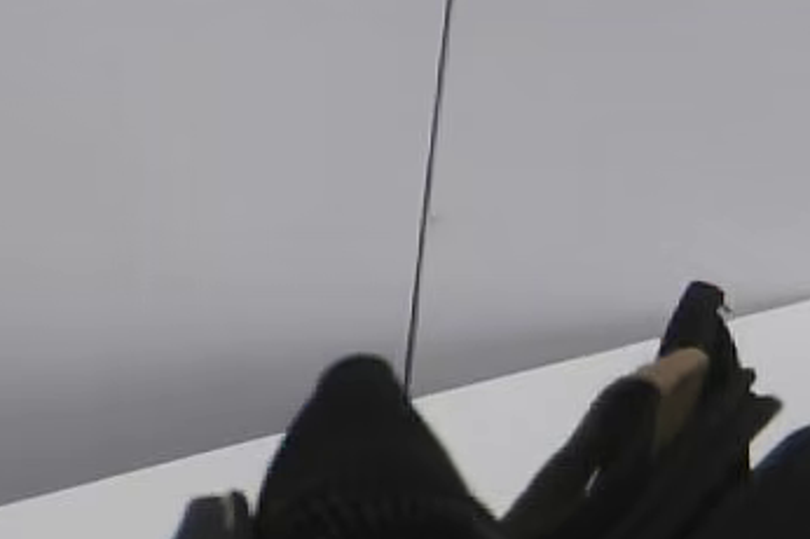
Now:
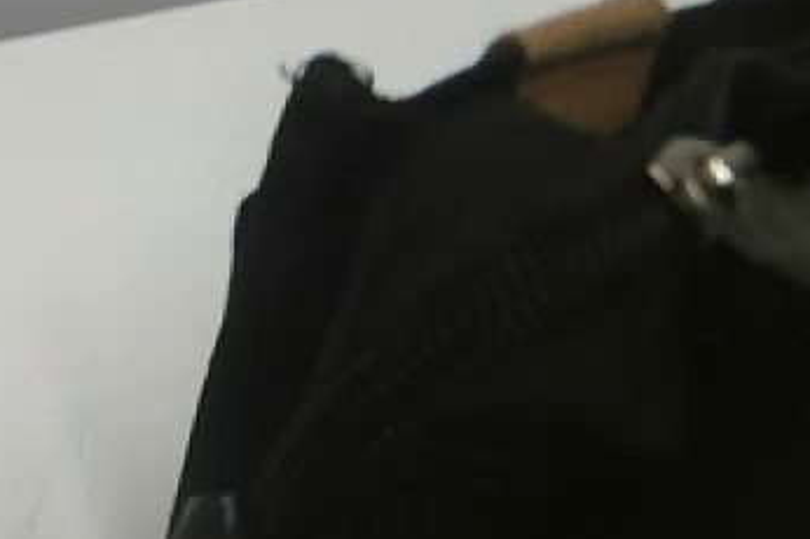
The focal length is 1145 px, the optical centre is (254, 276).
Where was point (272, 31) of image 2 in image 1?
[147, 499]
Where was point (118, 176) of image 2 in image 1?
out of view
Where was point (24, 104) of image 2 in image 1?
out of view
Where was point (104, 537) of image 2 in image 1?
out of view
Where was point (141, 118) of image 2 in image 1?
out of view
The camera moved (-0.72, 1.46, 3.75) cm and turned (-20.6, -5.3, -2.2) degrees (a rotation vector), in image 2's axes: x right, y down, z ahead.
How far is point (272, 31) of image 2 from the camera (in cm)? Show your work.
Same point in image 1: (147, 499)
Lens distortion: small
Corrected for the turn = (147, 499) rotated by (20.6, 5.3, 2.2) degrees = (254, 80)
Disparity in y = 80 - 31 = 49 px
Pixels from centre = 80 - 276 = -196 px
Depth = (focal length · move down - pixels from centre · move ahead) / disparity = (1145 · 1.46 - (-196) · 3.75) / 49 = (1671.7 - (-735)) / 49 = 2406.7 / 49 = 49.1 cm
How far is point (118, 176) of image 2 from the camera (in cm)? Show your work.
Same point in image 1: out of view, so can't triangulate
Estimated depth ≈ 42.7 cm
